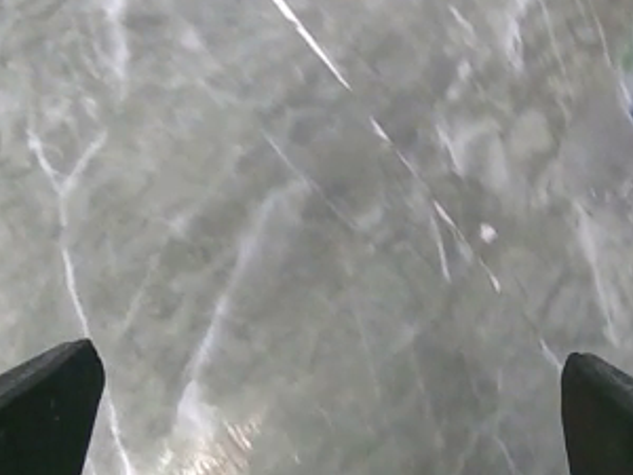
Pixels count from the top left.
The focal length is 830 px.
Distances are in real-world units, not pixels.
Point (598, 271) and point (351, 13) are 14 cm apart.
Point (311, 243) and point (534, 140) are 9 cm apart.
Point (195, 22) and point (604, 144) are 16 cm apart.
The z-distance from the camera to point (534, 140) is 31 cm.
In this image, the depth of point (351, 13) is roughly 33 cm.
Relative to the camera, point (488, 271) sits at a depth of 30 cm.
